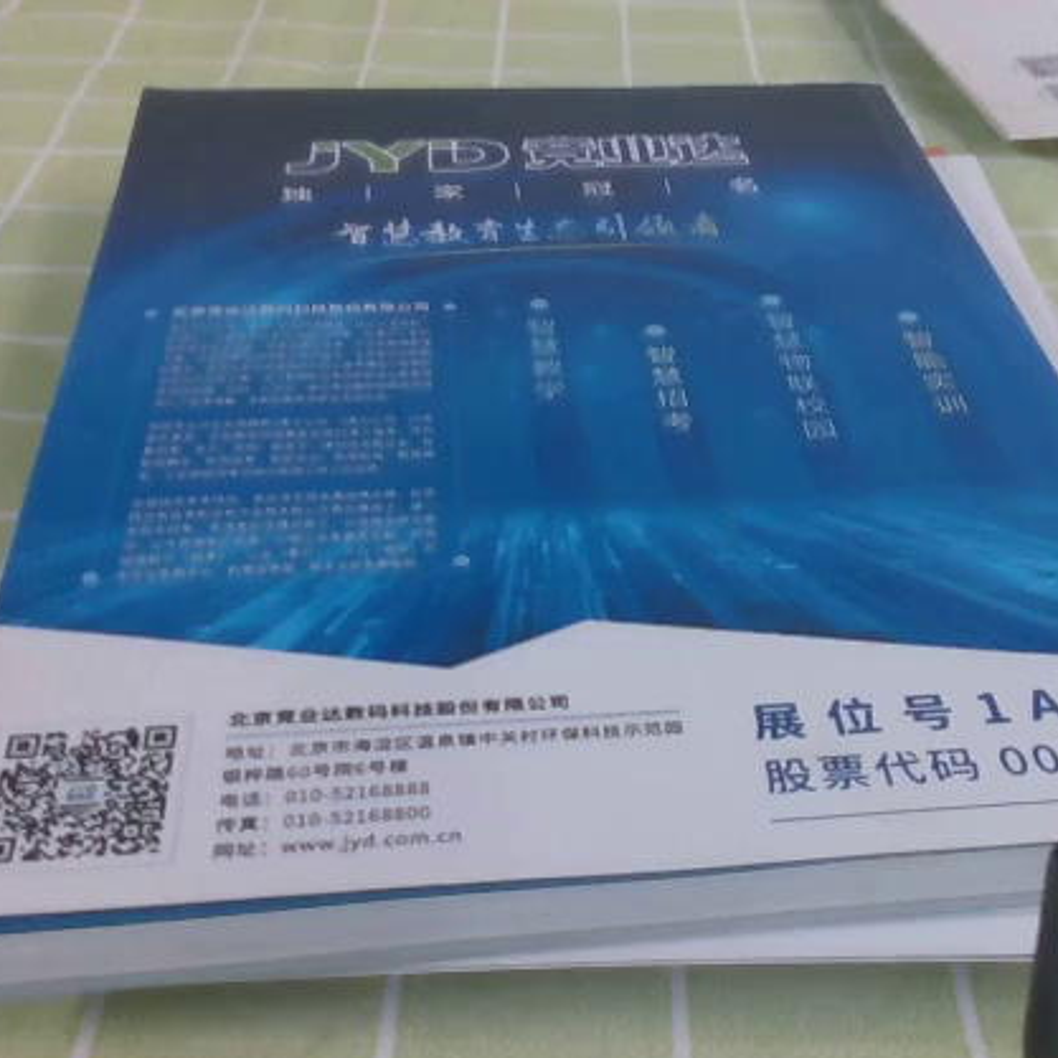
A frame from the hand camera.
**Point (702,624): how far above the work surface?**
approx. 4.2 cm

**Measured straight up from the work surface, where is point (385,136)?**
approx. 4.5 cm

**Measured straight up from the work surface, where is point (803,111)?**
approx. 4.6 cm

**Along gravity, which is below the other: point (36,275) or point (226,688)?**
point (36,275)

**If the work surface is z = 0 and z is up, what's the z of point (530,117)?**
approx. 4.6 cm

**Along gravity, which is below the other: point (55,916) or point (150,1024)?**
point (150,1024)

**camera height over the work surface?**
approx. 21.8 cm

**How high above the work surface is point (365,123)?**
approx. 4.6 cm

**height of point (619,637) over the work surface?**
approx. 4.1 cm

